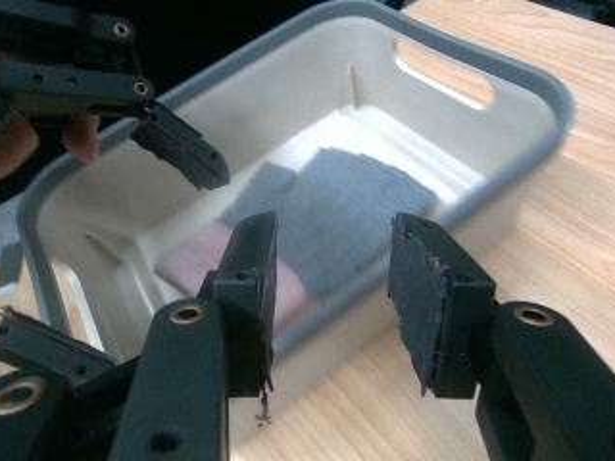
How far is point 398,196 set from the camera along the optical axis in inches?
10.52

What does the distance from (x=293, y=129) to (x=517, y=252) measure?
19.0cm

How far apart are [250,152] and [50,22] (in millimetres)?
197

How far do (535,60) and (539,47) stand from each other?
0.019m

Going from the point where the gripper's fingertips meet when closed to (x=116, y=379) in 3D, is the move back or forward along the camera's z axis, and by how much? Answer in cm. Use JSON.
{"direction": "back", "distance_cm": 4.8}

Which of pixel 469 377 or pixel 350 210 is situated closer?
pixel 469 377

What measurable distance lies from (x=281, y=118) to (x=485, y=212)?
0.623ft

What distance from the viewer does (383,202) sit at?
267mm

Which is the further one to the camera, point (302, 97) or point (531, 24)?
point (531, 24)

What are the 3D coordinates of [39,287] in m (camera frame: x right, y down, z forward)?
(-0.132, 0.028, 0.201)

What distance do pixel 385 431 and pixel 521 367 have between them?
17.5 cm

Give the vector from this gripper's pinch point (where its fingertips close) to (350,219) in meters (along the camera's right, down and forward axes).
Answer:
(0.022, -0.013, 0.152)

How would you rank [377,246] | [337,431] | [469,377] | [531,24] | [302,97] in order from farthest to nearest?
[531,24], [302,97], [377,246], [337,431], [469,377]

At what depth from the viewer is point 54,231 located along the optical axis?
0.255m

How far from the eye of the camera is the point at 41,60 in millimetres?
153

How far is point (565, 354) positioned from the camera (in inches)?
2.42

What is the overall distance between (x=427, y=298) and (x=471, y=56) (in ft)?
0.654

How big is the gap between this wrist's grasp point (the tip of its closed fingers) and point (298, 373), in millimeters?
107

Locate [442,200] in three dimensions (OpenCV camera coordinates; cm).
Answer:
(9.1, -2.0, 28.4)

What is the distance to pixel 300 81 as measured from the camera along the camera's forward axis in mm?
319

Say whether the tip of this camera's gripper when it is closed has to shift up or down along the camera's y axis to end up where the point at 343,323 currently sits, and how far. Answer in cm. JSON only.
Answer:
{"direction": "down", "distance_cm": 3.6}

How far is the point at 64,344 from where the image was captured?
12.8cm

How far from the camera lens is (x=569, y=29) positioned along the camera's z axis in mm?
360

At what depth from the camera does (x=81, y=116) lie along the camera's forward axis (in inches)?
6.52

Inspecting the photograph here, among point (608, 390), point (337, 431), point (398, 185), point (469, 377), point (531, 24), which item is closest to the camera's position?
point (608, 390)

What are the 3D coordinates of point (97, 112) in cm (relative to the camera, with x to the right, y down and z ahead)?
(-8.1, -4.6, 15.8)

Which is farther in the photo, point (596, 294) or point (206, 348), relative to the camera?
point (596, 294)
